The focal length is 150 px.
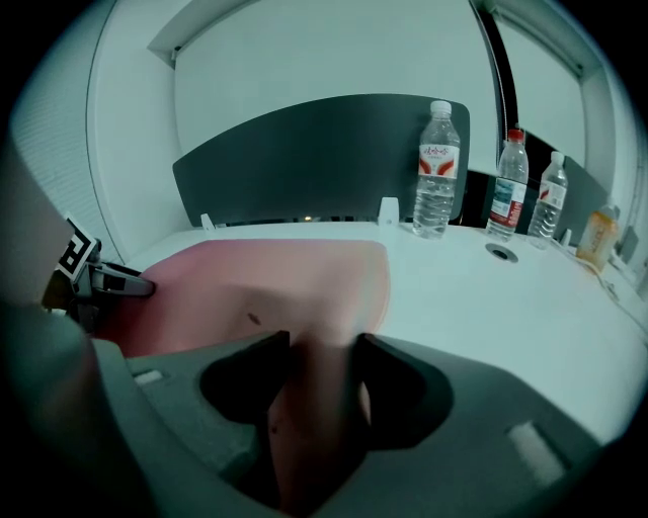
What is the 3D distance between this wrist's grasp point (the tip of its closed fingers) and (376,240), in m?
0.20

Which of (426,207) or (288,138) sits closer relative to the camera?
(426,207)

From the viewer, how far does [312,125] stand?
234mm

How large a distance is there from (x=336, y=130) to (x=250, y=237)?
0.938ft

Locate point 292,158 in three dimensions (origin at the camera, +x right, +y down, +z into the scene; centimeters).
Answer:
(-6.8, -20.6, 27.7)

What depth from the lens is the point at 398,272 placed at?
17.8 cm

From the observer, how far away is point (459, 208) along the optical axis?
0.830 ft

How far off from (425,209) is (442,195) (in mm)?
38

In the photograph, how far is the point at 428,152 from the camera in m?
0.18

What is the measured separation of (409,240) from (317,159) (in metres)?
0.23

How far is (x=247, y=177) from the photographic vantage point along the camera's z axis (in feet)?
1.05

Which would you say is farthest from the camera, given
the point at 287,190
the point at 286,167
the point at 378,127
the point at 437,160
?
the point at 287,190

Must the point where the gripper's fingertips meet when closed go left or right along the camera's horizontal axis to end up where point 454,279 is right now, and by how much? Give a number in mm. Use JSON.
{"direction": "right", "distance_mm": 164}

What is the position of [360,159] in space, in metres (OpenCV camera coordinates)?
(0.068, -0.186, 0.254)

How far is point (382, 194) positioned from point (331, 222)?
0.416 feet

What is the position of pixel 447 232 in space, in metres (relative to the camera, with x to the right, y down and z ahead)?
(0.250, -0.053, 0.262)

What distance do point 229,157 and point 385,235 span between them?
1.316 feet

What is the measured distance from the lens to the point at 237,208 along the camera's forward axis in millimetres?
377

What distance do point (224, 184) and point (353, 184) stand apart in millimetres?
335

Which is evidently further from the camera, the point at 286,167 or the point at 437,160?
the point at 286,167

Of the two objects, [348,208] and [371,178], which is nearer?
[371,178]

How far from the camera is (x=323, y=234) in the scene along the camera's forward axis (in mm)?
298

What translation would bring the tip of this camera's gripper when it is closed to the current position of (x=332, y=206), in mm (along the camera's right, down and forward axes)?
(24, -165, 215)

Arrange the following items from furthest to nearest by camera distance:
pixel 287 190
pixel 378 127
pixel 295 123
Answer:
pixel 287 190 > pixel 295 123 > pixel 378 127

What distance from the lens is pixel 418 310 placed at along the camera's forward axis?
129mm

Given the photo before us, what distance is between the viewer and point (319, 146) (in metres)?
0.26
